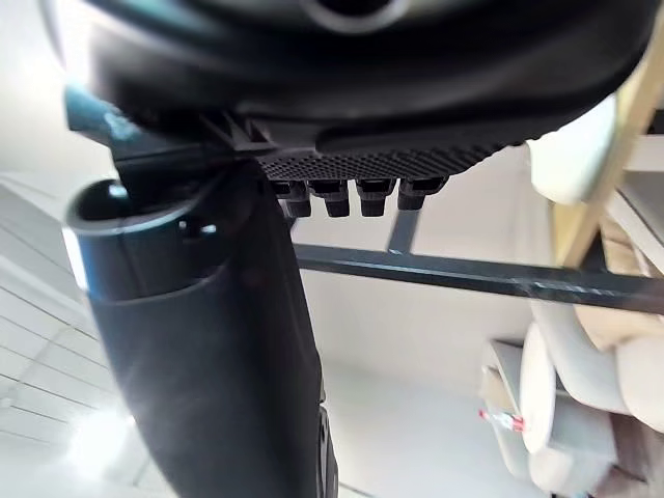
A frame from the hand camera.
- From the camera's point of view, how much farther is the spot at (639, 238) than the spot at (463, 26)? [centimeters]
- 62.6 cm
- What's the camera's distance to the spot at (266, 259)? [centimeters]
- 5.6 cm
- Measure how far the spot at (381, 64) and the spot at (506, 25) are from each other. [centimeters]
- 1.6 cm
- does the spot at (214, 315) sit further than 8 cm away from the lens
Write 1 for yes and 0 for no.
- 0
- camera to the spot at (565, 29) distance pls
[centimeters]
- 4.0 cm
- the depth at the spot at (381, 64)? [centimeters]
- 4.3 cm
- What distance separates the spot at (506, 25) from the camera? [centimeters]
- 4.0 cm
